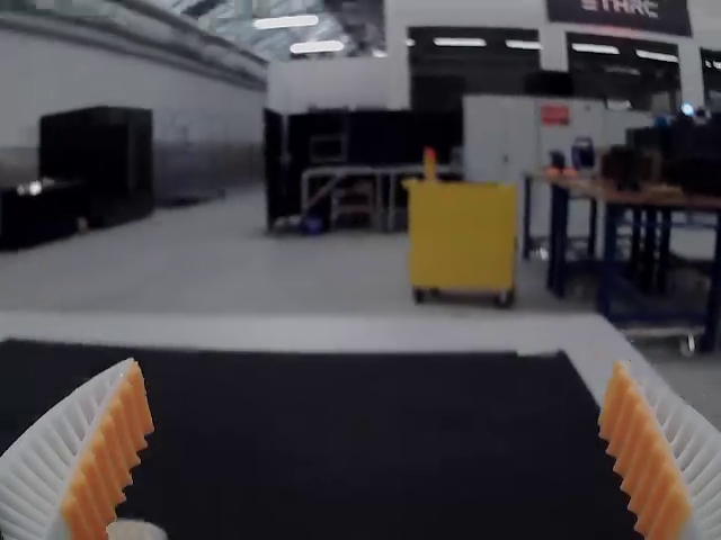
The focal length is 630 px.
<question>In terms of distance from the camera, does pixel [176, 177] exceed pixel [384, 342]? True or false?</question>
<answer>true</answer>
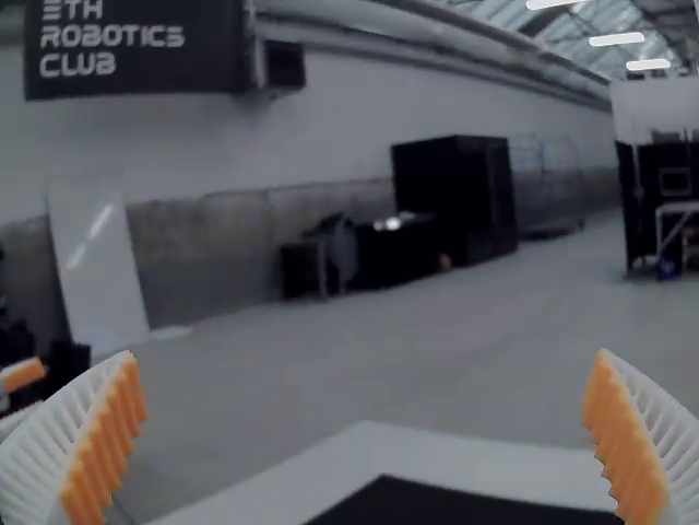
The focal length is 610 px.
<question>In terms of distance from the camera, does pixel [401, 450] exceed pixel [656, 100]? True or false?</question>
<answer>false</answer>
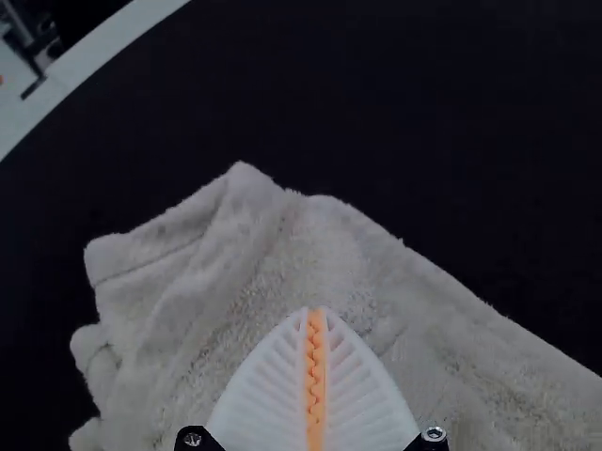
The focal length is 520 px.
<question>In terms of distance from the camera, does pixel [147, 162] exceed pixel [40, 314]? True or false?</question>
<answer>true</answer>
